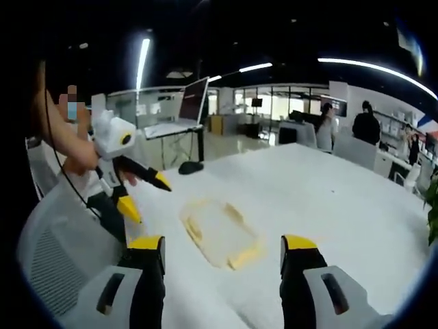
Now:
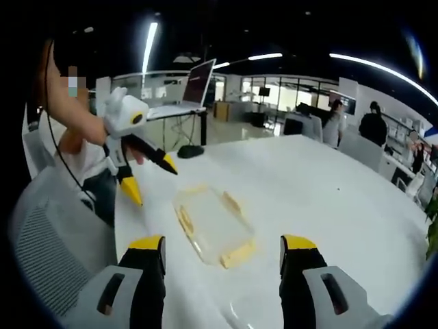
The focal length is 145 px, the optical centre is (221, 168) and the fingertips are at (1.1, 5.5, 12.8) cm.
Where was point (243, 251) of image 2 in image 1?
[249, 254]
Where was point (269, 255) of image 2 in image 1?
[272, 256]
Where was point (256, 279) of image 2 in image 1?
[261, 278]
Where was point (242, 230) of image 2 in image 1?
[246, 236]
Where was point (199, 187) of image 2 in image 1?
[202, 200]
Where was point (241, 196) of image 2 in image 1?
[241, 205]
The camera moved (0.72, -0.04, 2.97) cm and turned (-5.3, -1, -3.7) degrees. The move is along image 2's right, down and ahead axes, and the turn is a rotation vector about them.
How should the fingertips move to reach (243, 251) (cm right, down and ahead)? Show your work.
Match in image 1: (249, 254)
Lens distortion: too large to triangulate
Estimated depth ≈ 20.6 cm
Right of the camera ≈ 3.6 cm
Down from the camera ≈ 13.3 cm
Offset = (right, down, depth) - fingertips = (3.6, 13.3, 20.6) - (1.1, 5.5, 12.8) = (2.5, 7.8, 7.8) cm
Would closing now pinch that exact spot? no
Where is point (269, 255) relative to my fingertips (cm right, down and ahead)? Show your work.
Match in image 1: (272, 256)
Lens distortion: too large to triangulate
Estimated depth ≈ 20.0 cm
Right of the camera ≈ 7.9 cm
Down from the camera ≈ 14.3 cm
Offset = (right, down, depth) - fingertips = (7.9, 14.3, 20.0) - (1.1, 5.5, 12.8) = (6.8, 8.8, 7.2) cm
Would closing now pinch that exact spot? no
